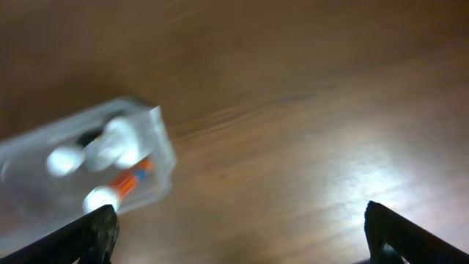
Question: how far in front of the tool tip is the container near (x=157, y=132), along the approach
Answer: 23.9 cm.

Question: How far to the side of the end effector does the container near (x=157, y=132) lie?
Answer: Left by 10.9 cm.

